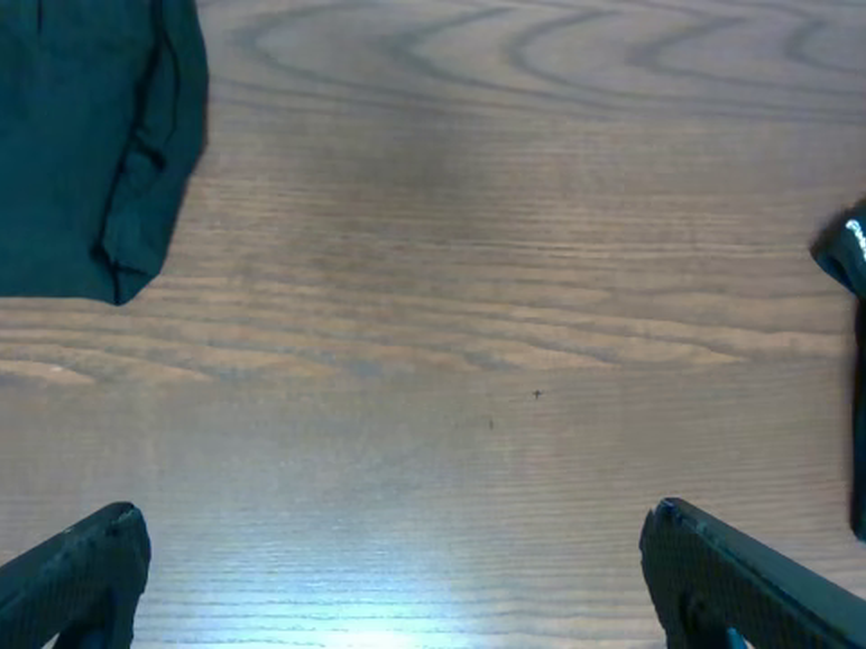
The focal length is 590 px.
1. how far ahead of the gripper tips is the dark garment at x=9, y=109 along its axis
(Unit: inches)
About 12.5 inches.
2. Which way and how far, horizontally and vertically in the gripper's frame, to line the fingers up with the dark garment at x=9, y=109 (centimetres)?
Left 24.5 centimetres; up 3.4 centimetres.
